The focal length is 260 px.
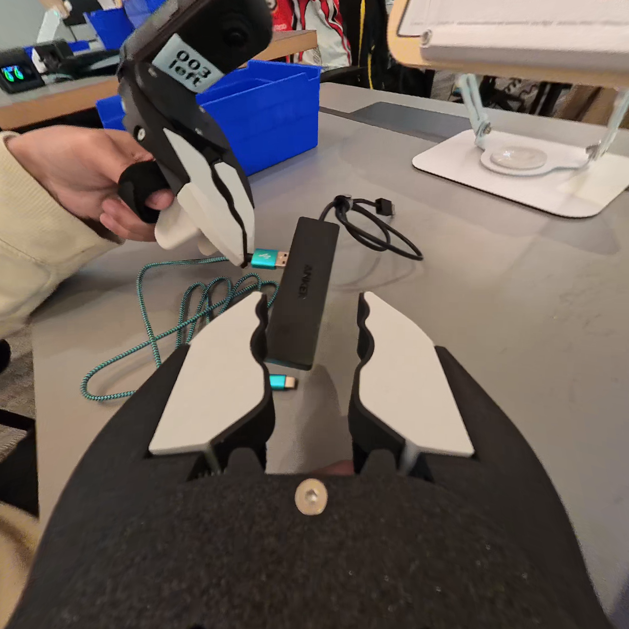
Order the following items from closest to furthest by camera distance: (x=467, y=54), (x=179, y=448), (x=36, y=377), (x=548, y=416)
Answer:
(x=179, y=448) → (x=548, y=416) → (x=36, y=377) → (x=467, y=54)

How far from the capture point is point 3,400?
1.072 meters

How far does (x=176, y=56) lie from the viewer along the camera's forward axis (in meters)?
0.181

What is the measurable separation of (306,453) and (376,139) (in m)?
0.500

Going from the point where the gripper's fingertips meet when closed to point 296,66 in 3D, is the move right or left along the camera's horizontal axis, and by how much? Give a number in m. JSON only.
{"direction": "left", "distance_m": 0.027}

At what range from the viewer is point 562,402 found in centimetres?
16.5

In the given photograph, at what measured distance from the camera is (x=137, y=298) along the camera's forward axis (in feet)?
0.881

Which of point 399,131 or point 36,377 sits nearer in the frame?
point 36,377

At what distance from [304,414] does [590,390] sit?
183 mm

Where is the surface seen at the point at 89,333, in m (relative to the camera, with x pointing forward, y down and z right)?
(0.245, 0.017, -0.209)

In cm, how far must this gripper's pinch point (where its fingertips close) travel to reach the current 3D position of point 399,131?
47.7

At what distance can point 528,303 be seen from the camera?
213mm

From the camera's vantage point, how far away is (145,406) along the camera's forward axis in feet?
0.230

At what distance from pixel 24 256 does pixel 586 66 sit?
0.475 m

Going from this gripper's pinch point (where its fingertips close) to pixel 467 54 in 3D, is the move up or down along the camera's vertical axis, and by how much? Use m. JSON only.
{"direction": "up", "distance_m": 0.232}

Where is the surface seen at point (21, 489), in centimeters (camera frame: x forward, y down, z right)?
(28.9, 19.2, -32.2)

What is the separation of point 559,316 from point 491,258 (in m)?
0.074

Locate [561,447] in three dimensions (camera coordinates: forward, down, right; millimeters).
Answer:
(150, 76, 140)

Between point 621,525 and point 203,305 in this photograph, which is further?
point 203,305

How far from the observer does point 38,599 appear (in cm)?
4.1

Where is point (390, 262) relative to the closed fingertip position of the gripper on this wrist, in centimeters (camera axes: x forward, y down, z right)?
(11.7, -4.1, 7.6)

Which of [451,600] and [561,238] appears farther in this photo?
[561,238]

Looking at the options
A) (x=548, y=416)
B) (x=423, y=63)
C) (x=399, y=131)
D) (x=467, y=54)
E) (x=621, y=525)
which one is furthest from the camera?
(x=399, y=131)

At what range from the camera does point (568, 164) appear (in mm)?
324

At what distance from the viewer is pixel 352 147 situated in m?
0.447

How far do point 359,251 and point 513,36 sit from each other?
0.208 metres

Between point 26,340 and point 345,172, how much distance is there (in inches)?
67.10
